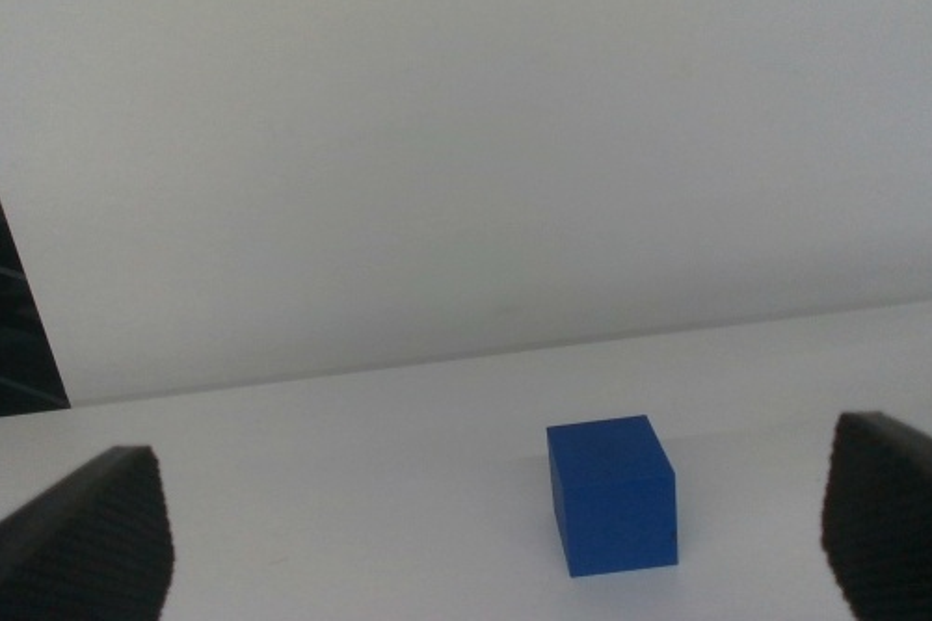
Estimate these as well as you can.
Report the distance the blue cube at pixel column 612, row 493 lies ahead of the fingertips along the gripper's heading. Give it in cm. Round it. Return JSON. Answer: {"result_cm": 21}
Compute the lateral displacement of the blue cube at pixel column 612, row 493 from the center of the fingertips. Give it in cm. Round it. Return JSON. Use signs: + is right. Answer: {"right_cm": 6}
